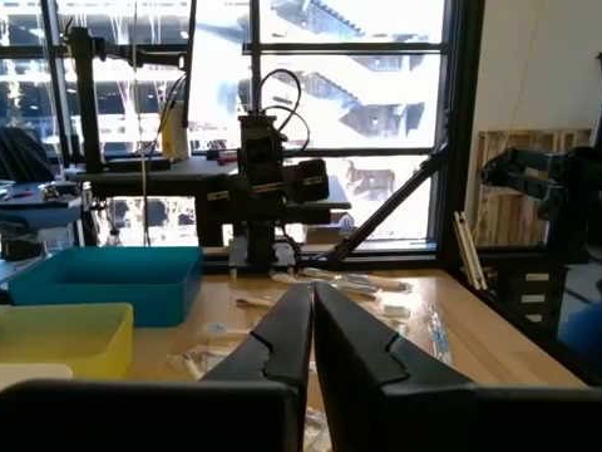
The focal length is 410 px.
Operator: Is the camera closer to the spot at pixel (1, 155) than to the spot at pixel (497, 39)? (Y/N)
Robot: Y
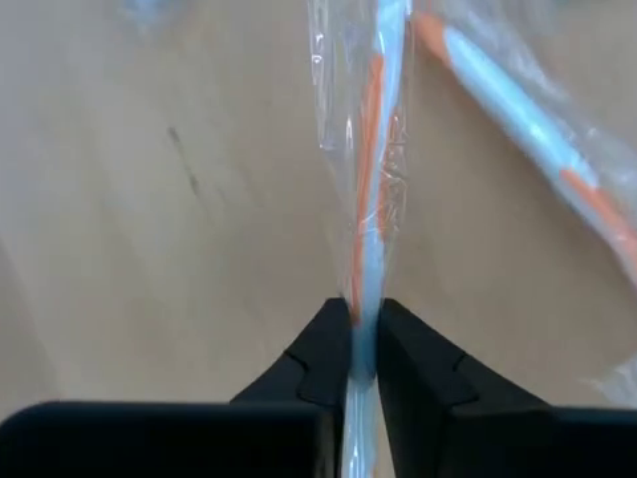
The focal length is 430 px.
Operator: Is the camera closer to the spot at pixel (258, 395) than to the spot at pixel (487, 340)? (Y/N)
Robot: Y
